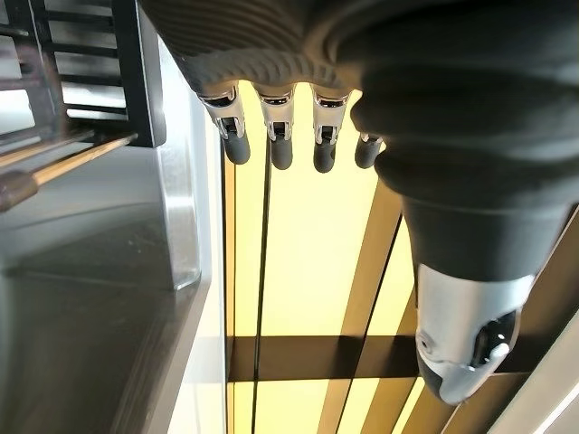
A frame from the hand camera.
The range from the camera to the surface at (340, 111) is 14.4 centimetres.
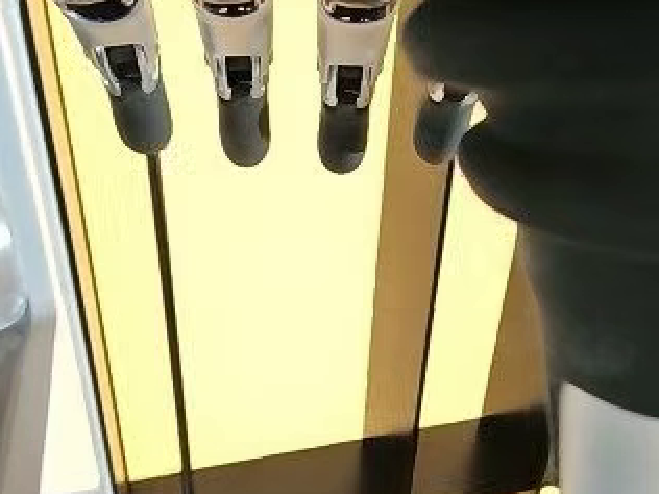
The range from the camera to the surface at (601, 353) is 6.8 centimetres.
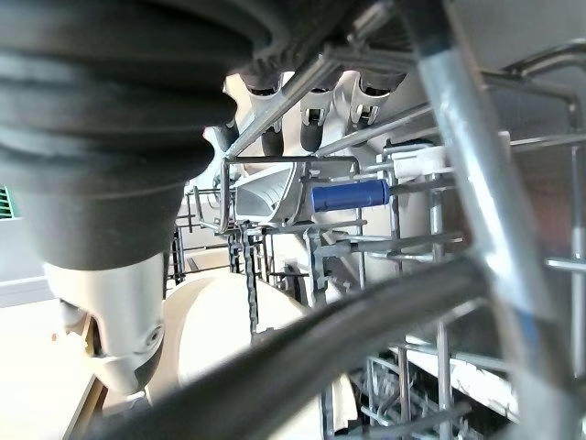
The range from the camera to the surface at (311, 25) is 6.1 centimetres.
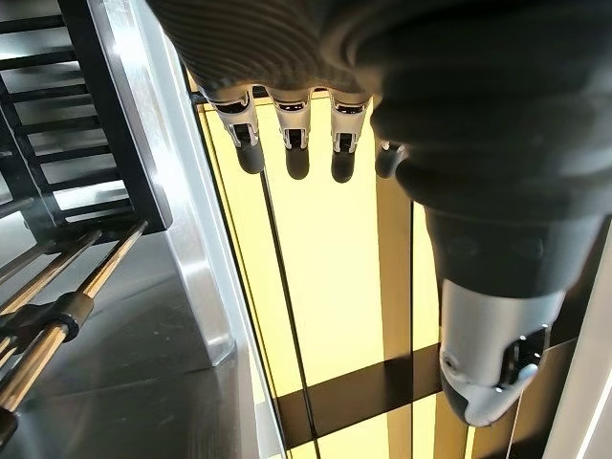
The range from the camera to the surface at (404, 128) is 6.0 centimetres.
